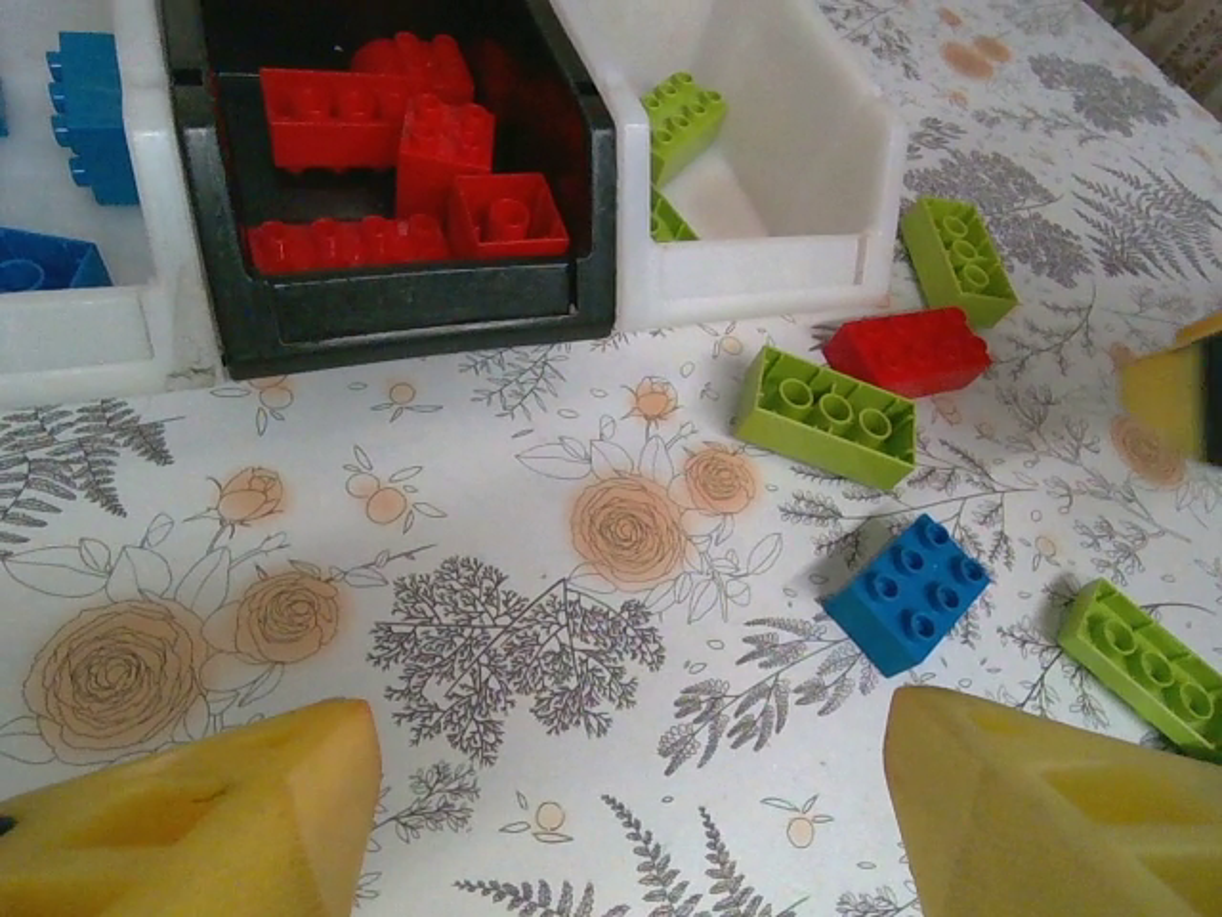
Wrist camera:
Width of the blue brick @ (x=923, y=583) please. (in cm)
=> Around 3.1 centimetres, I'd say.
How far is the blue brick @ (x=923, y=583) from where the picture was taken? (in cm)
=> 24.5 centimetres from the camera.
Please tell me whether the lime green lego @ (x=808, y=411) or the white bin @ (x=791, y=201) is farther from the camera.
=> It's the white bin.
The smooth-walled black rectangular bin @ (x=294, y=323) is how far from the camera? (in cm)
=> Its depth is about 21.0 centimetres.
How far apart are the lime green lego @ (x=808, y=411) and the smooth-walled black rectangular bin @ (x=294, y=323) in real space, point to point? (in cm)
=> Estimated: 17.4 centimetres.
